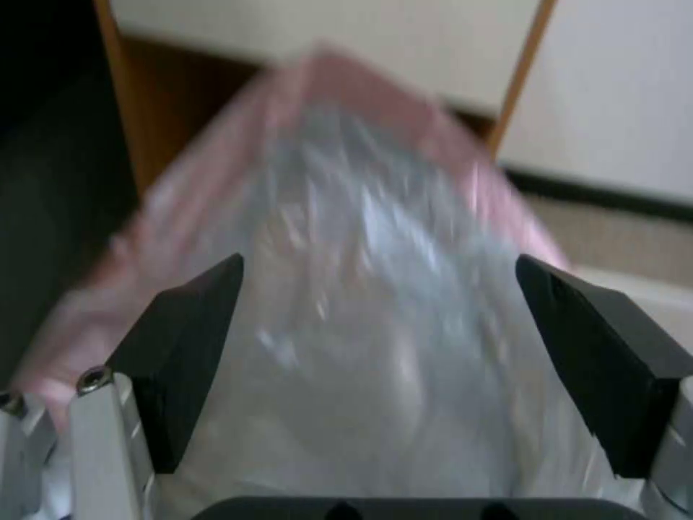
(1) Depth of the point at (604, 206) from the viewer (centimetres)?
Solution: Its depth is about 81.9cm.
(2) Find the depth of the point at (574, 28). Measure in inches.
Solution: Roughly 24.3in.
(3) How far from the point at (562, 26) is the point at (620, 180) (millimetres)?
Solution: Looks like 337mm.
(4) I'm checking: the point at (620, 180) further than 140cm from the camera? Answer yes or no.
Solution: no
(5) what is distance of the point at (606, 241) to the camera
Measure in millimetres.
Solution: The point at (606, 241) sits about 770mm away.
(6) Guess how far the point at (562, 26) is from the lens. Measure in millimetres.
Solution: Depth: 616mm.
